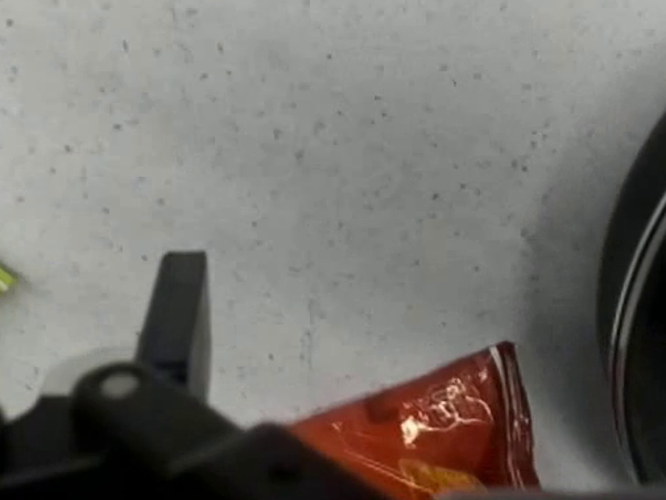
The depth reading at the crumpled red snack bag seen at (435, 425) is 15 inches.
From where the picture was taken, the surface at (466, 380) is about 16 inches away.
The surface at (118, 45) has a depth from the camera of 13 inches.
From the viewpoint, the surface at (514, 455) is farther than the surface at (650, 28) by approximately 2 inches.
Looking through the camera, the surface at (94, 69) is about 13 inches away.
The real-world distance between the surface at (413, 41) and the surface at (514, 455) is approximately 7 inches.
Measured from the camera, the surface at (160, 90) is 13 inches away.
